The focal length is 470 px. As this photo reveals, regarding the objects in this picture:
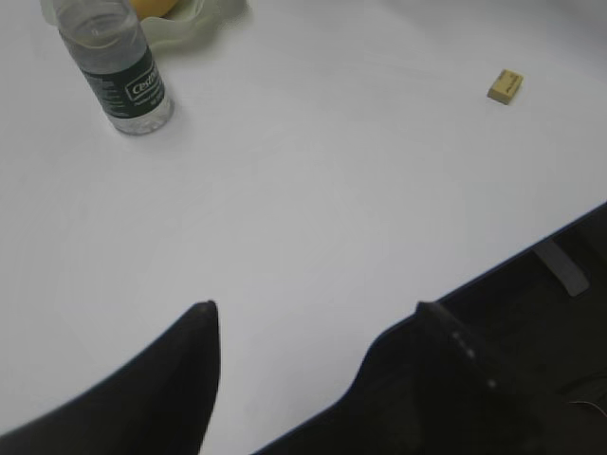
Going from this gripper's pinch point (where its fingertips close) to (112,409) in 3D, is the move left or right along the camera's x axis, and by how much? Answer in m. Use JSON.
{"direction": "left", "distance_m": 0.032}

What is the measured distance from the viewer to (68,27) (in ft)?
1.123

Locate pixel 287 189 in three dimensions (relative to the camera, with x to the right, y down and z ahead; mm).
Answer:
(-14, -19, 397)

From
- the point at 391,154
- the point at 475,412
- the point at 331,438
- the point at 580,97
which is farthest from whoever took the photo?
the point at 331,438

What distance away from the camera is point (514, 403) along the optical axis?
0.074m

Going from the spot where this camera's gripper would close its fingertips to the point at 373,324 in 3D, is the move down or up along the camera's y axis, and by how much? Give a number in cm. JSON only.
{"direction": "down", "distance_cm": 4.6}

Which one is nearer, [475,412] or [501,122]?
[475,412]

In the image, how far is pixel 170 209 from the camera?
0.388 m

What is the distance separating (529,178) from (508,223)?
0.166 ft

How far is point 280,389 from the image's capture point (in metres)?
0.314

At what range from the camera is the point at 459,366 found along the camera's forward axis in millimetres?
87

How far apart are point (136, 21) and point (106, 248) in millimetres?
178

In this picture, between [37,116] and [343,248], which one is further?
[37,116]

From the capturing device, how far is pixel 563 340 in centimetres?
102.8

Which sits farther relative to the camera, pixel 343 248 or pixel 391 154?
pixel 391 154

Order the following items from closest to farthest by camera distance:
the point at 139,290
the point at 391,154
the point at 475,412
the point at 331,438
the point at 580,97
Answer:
1. the point at 475,412
2. the point at 139,290
3. the point at 391,154
4. the point at 580,97
5. the point at 331,438

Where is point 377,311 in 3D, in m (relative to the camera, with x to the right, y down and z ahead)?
(0.053, 0.073, 0.340)

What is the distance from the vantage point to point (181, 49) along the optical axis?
49.2 centimetres

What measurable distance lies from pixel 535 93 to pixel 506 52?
0.060m

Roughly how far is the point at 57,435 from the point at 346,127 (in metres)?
0.390

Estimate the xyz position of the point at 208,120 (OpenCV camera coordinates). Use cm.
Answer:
(-9.0, -8.5, 44.0)

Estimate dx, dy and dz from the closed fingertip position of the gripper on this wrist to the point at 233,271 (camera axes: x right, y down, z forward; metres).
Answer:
(-0.056, 0.011, 0.239)

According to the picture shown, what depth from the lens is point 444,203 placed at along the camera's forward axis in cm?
38.7

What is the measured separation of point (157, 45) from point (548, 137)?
39.1 cm

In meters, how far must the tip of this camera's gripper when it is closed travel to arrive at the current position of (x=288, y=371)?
0.213

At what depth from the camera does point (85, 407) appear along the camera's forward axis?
73mm

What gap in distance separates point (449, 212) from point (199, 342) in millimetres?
316
